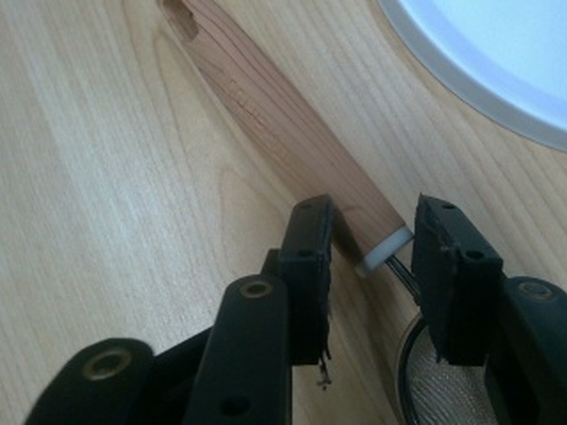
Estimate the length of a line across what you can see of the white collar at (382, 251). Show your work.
True size ≈ 1.7 cm
Edges: (358, 271), (409, 230)
Size in the image = √((409 − 358)² + (271 − 230)²) = 65 px
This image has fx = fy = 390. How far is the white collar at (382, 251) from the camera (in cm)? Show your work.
Distance from the camera = focal length × true size ÷ size in the image = 390 × 1.7 ÷ 65 = 10.2 cm
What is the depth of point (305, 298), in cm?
7.5
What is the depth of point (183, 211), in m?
0.130
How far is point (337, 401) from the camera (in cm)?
12.0
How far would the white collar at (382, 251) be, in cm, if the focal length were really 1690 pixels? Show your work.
Distance from the camera = focal length × true size ÷ size in the image = 1690 × 1.7 ÷ 65 = 44.2 cm
